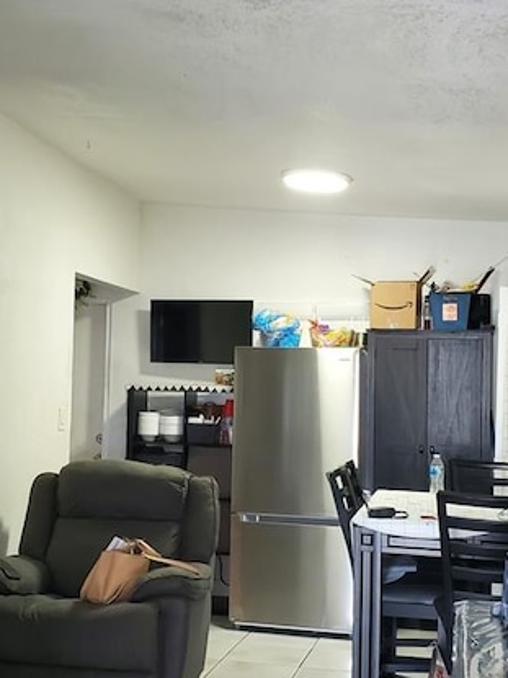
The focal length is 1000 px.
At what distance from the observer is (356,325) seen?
21.9ft

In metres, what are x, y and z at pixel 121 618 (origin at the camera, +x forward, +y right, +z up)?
(3.90, -0.52, -1.10)

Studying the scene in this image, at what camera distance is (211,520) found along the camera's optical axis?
4667mm

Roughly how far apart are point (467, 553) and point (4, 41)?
2.44 m

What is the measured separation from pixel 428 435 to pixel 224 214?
204 centimetres

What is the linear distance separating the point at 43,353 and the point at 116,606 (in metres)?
1.65

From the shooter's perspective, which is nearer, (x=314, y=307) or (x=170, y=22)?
(x=170, y=22)

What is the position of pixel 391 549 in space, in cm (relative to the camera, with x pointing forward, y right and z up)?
(383, 52, -80)

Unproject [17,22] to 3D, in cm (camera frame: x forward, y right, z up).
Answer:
(340, -80, 107)

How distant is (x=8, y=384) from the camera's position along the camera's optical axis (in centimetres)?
477

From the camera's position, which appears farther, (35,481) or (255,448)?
(255,448)

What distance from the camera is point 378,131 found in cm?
458

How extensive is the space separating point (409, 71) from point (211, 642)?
3.38 m

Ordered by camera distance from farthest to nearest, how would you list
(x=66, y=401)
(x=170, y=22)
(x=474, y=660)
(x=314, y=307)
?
(x=314, y=307)
(x=66, y=401)
(x=170, y=22)
(x=474, y=660)

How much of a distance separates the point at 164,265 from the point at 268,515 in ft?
6.41

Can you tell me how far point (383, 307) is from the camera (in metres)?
6.42

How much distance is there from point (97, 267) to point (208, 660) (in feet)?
7.77

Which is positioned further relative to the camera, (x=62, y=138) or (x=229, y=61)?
(x=62, y=138)

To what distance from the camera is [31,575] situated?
14.1 ft

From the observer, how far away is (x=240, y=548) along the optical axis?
6.03m

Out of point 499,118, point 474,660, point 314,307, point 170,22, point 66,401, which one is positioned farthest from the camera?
point 314,307

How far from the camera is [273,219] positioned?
22.6 ft

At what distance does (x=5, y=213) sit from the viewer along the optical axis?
4.68 meters
